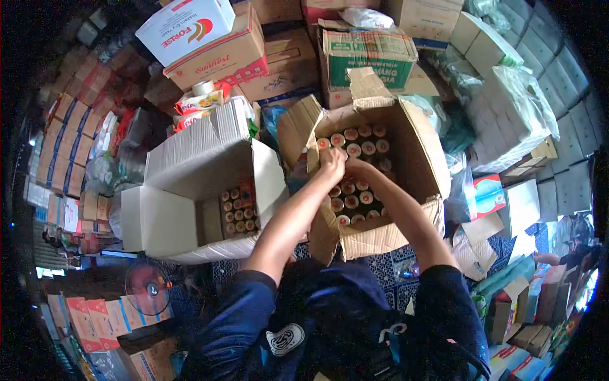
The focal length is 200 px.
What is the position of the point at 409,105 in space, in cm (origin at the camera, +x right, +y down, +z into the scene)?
(30.7, -26.8, 49.6)

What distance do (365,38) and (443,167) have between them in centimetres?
59.7

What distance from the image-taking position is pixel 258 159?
50.4 centimetres

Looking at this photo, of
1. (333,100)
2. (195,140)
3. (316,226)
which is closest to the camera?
(316,226)

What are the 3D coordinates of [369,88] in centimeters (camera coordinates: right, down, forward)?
(18.2, -31.4, 50.9)

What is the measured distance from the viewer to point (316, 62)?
836 mm

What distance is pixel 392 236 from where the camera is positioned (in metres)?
0.454

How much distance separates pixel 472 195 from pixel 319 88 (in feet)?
4.051

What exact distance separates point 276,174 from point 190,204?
58.8 centimetres

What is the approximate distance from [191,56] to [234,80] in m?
0.245

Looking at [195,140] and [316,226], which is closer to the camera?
[316,226]

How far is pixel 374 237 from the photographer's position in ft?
1.447

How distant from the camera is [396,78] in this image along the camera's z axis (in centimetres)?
68.9

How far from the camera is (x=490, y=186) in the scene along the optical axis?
2.942ft

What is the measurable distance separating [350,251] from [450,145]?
3.154 ft

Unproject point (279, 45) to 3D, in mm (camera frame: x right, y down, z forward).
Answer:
(-153, -779, 804)

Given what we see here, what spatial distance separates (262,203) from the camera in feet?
1.521

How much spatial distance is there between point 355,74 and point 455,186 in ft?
3.676

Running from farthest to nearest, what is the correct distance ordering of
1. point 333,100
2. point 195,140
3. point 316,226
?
point 333,100 > point 195,140 > point 316,226

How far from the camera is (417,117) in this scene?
48.8cm

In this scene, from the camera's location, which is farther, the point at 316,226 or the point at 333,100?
the point at 333,100

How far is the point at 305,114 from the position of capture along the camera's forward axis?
51.2 centimetres
